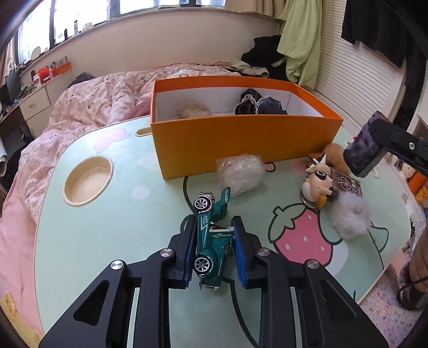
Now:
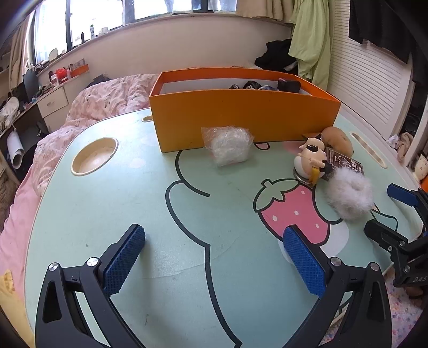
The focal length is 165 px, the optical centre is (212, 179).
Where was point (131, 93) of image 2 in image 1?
[115, 93]
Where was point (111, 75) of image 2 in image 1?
[94, 73]
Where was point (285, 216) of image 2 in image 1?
[295, 243]
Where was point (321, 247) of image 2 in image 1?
[326, 267]
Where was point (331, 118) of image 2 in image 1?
[333, 135]
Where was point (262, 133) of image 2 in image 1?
[269, 155]
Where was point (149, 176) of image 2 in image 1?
[157, 210]
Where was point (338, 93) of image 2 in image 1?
[326, 91]
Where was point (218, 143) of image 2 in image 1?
[233, 175]
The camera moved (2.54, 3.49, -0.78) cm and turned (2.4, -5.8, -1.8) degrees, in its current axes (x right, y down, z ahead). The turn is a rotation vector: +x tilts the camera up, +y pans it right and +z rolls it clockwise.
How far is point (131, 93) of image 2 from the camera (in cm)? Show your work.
Match in image 1: (115, 93)
Lens distortion: too large to triangulate
Depth by eye ~ 63.4 cm
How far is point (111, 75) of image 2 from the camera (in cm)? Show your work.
Match in image 1: (94, 73)
Lens distortion: too large to triangulate
Depth by eye ~ 101.5 cm
